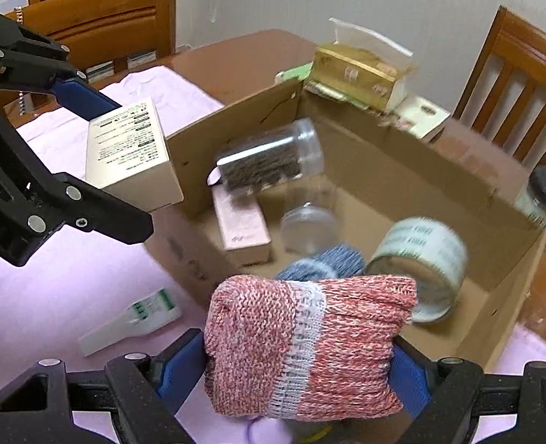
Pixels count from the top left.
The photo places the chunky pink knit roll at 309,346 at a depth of 11.7 centimetres.
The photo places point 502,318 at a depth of 23.9 centimetres.
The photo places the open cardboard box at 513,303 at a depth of 24.2 centimetres.
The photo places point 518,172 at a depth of 53.7 centimetres.
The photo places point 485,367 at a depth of 20.0 centimetres.
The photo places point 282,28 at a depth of 162.2 centimetres.
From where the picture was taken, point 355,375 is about 11.7 centimetres away.
